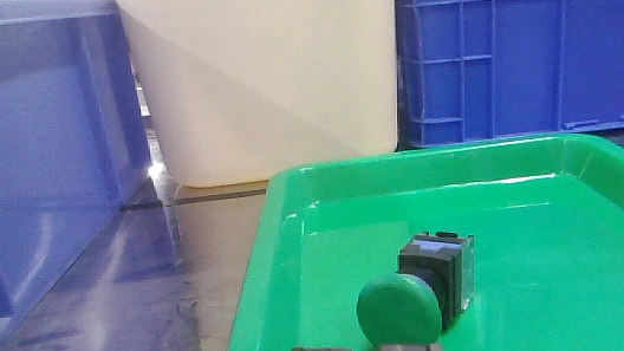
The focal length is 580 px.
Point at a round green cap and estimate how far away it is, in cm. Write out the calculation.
Position in the image: (397, 305)
Edges: (357, 310), (437, 307)
Size in the image = √((437 - 357)² + (310 - 307)²) = 80 px
Physical size ≈ 3.7 cm
Distance from the camera = focal length · physical size / size in the image = 580 · 3.7 / 80 = 26.8 cm
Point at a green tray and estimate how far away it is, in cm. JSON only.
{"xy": [612, 310], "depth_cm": 28.3}
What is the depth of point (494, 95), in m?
0.556
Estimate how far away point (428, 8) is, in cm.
52.3
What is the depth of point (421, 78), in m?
0.550
